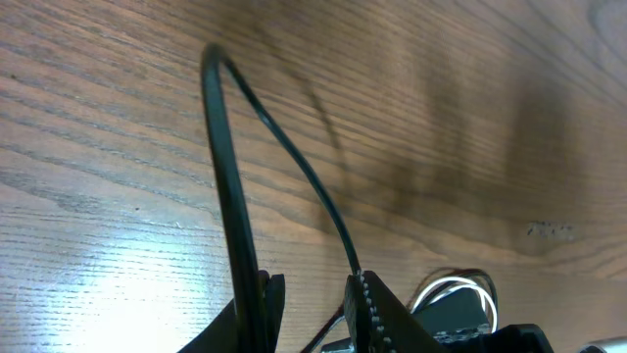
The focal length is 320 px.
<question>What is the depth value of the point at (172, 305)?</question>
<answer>The depth is 20.3cm.</answer>
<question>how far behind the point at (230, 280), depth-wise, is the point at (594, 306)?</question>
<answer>That's about 19.3cm.</answer>
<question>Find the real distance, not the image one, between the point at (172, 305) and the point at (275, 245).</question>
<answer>About 7.5cm apart.</answer>
